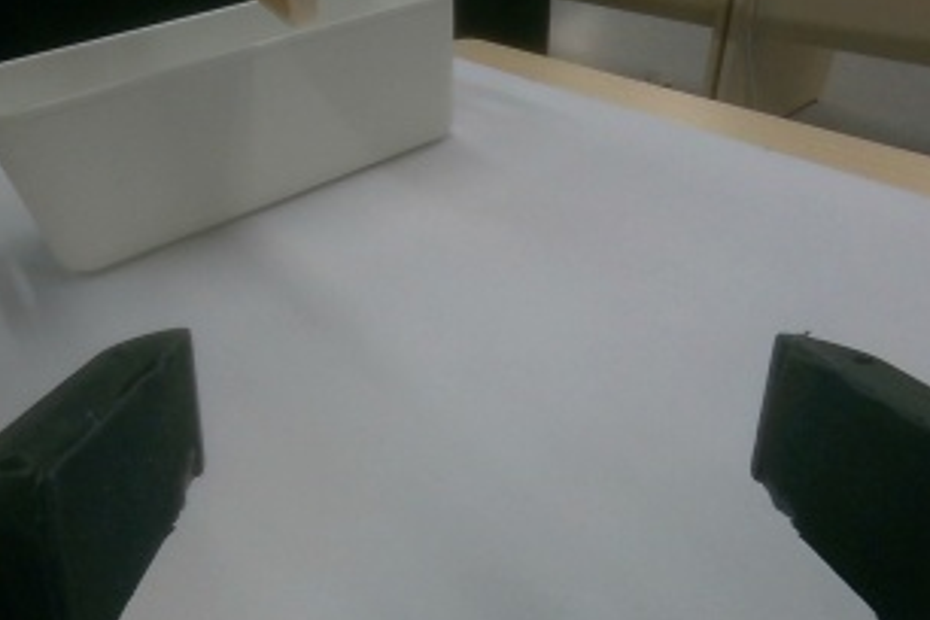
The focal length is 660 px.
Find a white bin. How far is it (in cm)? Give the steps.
Pixel: (214, 101)
Edges: (9, 175), (450, 4)
Span in pixels = sqrt((450 - 9)^2 + (175 - 4)^2) = 473 px
Real span: about 26.0 cm
Depth = focal length * real span / span in pixels = 660 * 26.0 / 473 = 36.3 cm
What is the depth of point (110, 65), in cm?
39.6
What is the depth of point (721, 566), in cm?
19.8
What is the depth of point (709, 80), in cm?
183.3
